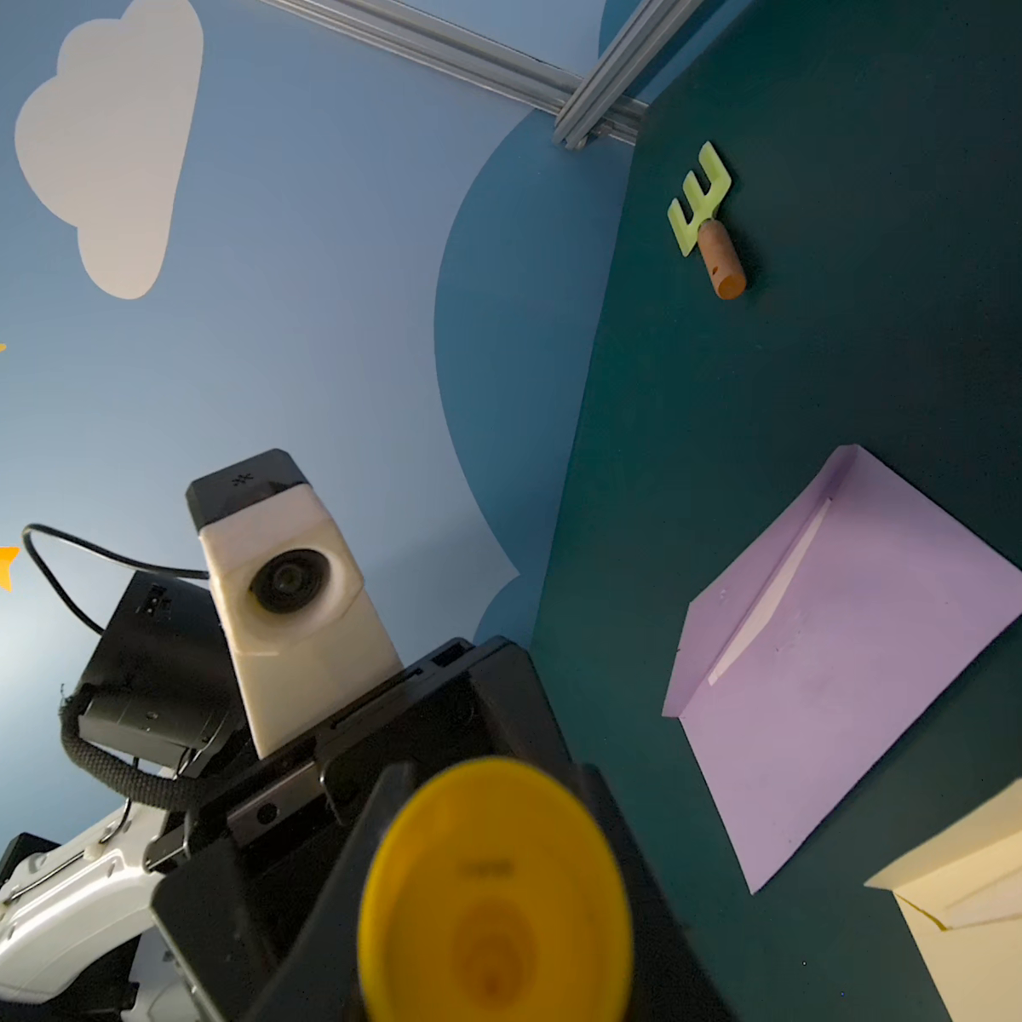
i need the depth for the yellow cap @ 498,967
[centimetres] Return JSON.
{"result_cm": 6.5}
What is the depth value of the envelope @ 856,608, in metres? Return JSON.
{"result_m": 0.299}
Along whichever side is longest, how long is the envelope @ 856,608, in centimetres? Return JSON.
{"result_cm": 20.8}
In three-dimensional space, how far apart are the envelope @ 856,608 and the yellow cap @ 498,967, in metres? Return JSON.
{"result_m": 0.306}
